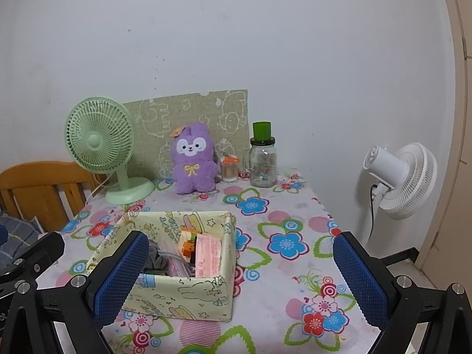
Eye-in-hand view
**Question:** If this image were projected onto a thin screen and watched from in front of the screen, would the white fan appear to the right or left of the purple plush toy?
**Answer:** Right.

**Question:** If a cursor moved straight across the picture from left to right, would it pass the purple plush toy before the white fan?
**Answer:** Yes.

